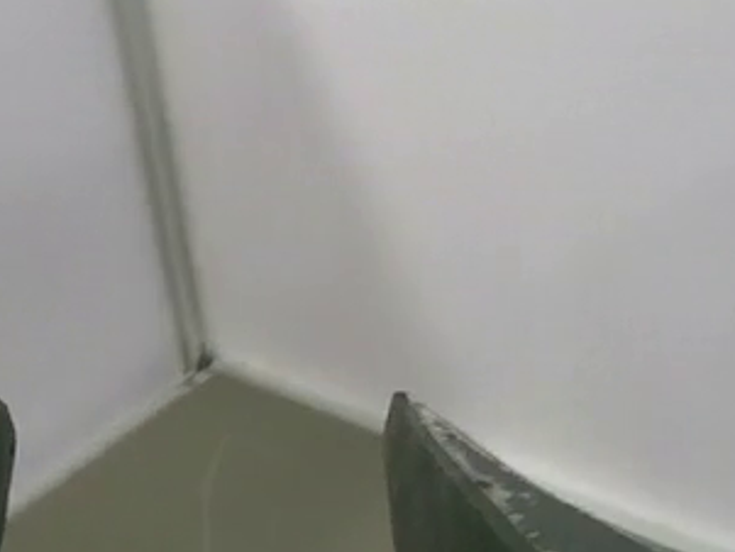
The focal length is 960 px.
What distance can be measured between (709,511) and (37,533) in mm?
575

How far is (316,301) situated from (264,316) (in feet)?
0.276

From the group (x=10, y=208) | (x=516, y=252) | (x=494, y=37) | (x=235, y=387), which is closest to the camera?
(x=494, y=37)

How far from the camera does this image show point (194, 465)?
3.020 ft

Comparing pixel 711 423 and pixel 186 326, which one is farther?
pixel 186 326

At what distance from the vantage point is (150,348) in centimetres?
107.6

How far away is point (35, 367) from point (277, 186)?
0.309m

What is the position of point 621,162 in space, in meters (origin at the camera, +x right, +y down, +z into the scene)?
(0.180, -0.082, 0.728)

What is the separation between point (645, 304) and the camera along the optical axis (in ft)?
2.511

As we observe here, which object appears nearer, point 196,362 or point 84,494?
point 84,494

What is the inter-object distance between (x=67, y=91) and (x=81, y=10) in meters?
0.078

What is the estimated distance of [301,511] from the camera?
857mm

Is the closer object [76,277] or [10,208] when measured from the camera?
[10,208]

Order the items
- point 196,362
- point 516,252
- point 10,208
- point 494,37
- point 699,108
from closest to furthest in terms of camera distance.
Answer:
point 699,108 < point 494,37 < point 516,252 < point 10,208 < point 196,362

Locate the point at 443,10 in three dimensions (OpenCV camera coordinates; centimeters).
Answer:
(5.6, -20.4, 75.9)

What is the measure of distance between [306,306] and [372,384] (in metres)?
0.104

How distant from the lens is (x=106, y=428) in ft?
3.408

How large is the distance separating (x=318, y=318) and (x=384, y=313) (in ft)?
0.289

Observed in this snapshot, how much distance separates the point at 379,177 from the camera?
2.837ft

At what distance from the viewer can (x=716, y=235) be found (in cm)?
71.1

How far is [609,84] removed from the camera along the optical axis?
2.326 ft

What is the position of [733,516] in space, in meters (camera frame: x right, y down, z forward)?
(0.284, 0.190, 0.798)

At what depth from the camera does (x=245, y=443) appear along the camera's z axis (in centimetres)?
94.9
